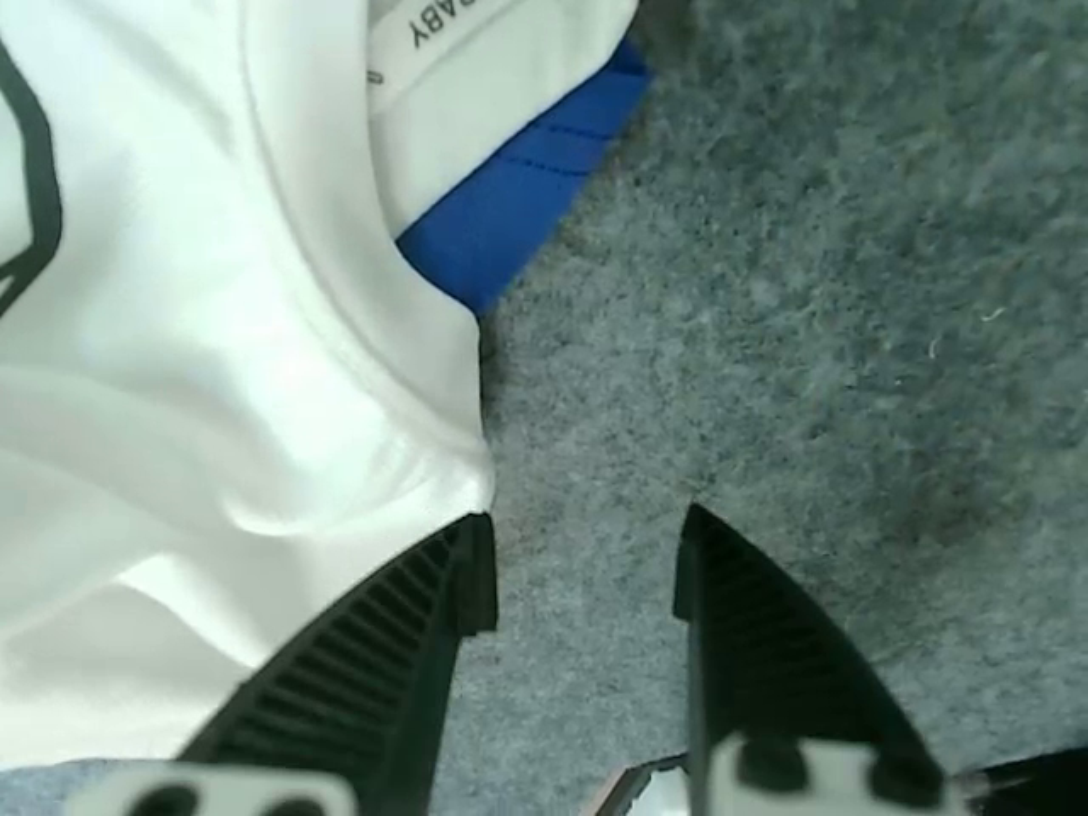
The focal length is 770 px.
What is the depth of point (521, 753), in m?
0.236
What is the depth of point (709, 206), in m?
0.150
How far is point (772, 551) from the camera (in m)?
0.203
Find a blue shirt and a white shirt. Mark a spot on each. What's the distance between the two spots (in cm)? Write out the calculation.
Blue shirt: at (527, 187), depth ≈ 13.1 cm
White shirt: at (186, 339), depth ≈ 12.4 cm
Difference in the image plane ≈ 6.1 cm
Depth difference = 13.1 - 12.4 = 0.7 cm
Total distance = sqrt(difference in the image plane^2 + depth difference^2) = sqrt(6.1^2 + 0.7^2) = 6.1 cm
